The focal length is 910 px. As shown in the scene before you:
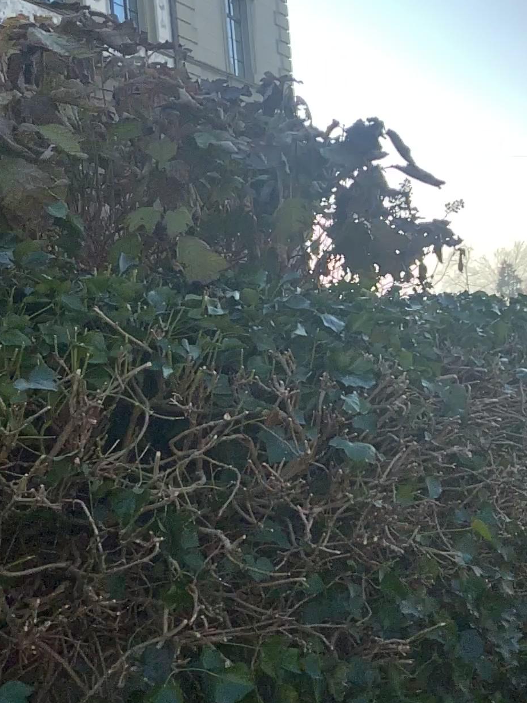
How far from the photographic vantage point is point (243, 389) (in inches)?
66.8

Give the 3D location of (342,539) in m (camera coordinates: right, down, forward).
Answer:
(0.15, 0.36, 1.76)

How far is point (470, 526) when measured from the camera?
198 cm

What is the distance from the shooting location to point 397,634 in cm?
167

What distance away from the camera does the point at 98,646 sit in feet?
5.02

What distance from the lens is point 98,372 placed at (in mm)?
1541

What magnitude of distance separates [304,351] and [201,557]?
48 cm

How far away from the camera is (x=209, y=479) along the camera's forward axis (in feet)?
5.75

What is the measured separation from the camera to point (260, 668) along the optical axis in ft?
4.52

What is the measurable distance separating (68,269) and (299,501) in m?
0.65

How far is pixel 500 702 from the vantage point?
2.01 metres

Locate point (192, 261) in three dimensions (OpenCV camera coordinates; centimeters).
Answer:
(-16, -20, 199)

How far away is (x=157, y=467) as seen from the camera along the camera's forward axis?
5.18 ft

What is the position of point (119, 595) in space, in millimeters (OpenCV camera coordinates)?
(-226, 385, 1450)
